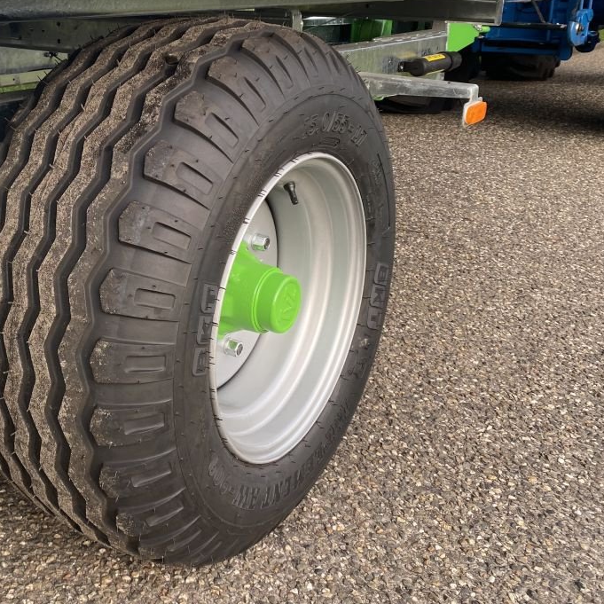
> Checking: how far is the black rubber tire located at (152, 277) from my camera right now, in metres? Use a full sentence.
Relative to the camera, the black rubber tire located at (152, 277) sits at a depth of 1.552 metres.
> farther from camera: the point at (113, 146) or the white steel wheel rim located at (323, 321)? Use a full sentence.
Comparing the point at (113, 146) with the white steel wheel rim located at (323, 321), the object at greater depth is the white steel wheel rim located at (323, 321).
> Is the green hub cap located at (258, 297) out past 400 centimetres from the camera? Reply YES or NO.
NO.
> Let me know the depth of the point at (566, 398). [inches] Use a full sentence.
From the viewpoint of this photo, the point at (566, 398) is 93.0 inches away.
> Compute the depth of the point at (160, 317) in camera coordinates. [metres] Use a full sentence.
The point at (160, 317) sits 1.564 metres from the camera.
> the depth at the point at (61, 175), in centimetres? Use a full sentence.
The distance from the camera to the point at (61, 175) is 160.3 centimetres.
